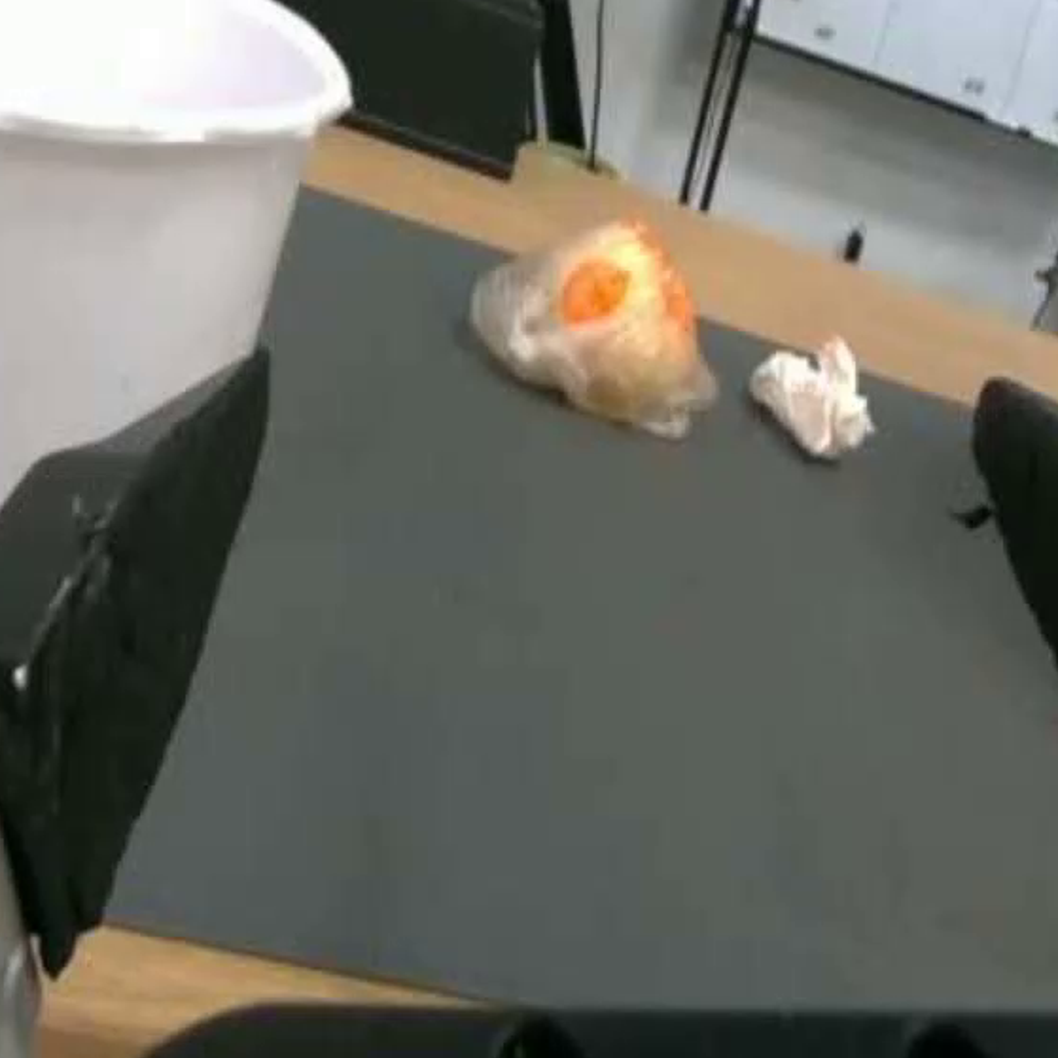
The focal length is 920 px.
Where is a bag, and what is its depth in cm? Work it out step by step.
Position in the image: (589, 318)
Edges: (521, 377), (691, 312)
Size in the image = √((691 − 521)² + (377 − 312)²) = 182 px
Physical size ≈ 7.8 cm
Distance from the camera = focal length × physical size / size in the image = 920 × 7.8 / 182 = 39.4 cm
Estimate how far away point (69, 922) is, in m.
0.083
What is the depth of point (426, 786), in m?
0.217
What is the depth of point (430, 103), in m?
0.645
